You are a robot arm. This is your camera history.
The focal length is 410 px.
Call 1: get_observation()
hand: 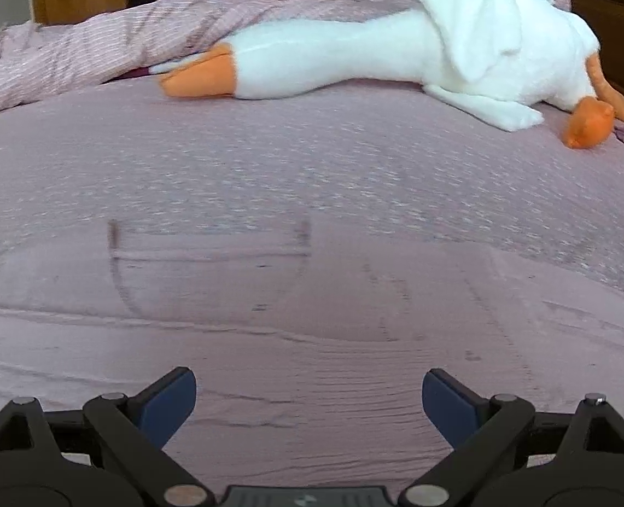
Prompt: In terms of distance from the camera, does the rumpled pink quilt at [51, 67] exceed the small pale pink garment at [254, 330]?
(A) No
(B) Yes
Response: B

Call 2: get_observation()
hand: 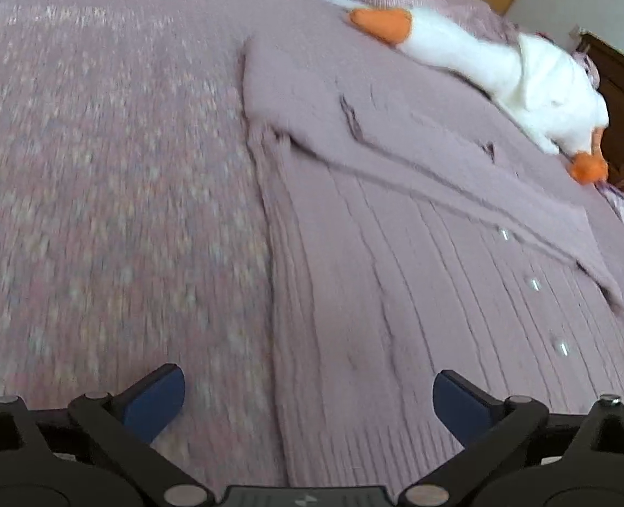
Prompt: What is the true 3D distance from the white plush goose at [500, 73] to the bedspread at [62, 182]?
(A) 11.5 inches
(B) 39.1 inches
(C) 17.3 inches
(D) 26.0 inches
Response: B

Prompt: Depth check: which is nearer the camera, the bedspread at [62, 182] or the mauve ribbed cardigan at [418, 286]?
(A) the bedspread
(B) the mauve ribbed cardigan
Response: A

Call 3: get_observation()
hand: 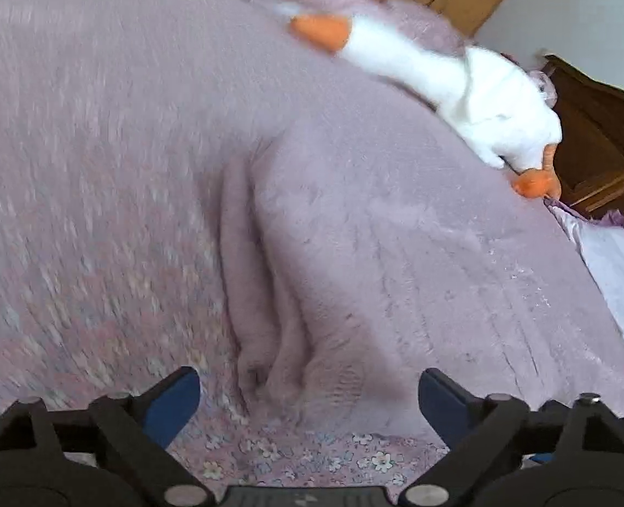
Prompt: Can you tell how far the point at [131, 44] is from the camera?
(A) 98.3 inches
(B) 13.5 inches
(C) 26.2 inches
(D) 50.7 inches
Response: B

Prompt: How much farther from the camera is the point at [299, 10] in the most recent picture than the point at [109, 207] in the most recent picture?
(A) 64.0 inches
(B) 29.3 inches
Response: B

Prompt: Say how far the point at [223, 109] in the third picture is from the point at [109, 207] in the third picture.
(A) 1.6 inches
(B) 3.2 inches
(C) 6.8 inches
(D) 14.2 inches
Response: C

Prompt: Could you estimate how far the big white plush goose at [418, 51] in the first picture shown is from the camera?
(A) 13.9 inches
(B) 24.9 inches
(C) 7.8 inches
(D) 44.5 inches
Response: B

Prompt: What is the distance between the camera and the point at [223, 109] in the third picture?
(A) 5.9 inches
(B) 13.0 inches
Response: B

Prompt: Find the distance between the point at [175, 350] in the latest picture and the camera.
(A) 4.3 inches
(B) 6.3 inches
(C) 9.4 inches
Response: B

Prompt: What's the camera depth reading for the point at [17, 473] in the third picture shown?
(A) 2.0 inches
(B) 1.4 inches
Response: A

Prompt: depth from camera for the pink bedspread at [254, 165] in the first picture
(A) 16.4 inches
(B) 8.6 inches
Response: A

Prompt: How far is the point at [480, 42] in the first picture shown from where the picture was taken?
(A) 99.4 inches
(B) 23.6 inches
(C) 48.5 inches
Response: B

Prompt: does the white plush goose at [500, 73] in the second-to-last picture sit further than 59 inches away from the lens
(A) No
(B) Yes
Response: A

